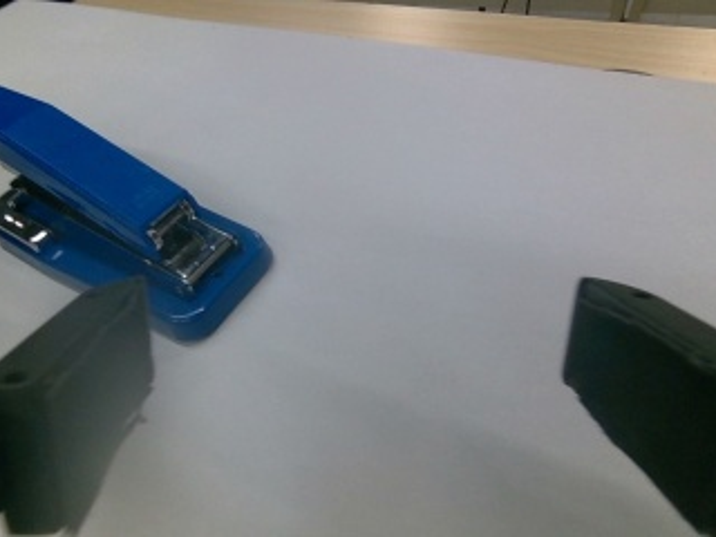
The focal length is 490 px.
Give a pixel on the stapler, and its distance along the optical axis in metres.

112,206, 0.154 meters

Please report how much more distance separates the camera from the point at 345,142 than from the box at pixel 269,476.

No box in this image

